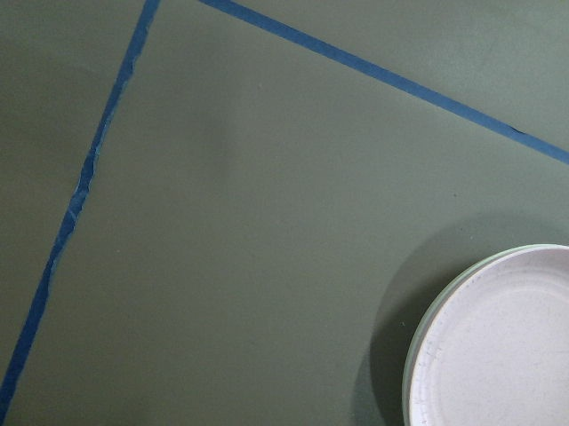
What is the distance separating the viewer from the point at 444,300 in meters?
0.304

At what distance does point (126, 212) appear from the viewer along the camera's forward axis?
0.965 ft

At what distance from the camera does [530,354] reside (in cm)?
33.6

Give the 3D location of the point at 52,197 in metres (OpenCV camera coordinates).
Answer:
(-0.161, -0.012, 0.286)

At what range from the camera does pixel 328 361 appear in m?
0.321

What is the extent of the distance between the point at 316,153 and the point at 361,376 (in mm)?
179

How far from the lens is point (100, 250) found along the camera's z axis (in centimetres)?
29.1

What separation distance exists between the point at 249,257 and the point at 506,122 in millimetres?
240

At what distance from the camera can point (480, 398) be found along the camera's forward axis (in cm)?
32.9

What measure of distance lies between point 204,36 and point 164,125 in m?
0.071

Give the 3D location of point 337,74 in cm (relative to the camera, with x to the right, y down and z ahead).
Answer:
(4.0, -10.8, 31.6)

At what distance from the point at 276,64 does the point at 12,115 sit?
18.8 cm

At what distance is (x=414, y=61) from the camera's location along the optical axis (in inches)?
12.97

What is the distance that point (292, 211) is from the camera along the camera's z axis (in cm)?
31.3

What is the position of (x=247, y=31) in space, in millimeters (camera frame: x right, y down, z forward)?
(-28, -136, 306)

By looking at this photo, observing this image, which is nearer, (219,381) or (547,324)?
(219,381)

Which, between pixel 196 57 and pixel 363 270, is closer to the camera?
pixel 196 57

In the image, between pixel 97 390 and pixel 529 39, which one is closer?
pixel 97 390

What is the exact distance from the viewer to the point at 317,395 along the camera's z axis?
320 mm

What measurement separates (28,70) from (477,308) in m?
0.374

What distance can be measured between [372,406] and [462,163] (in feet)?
0.681
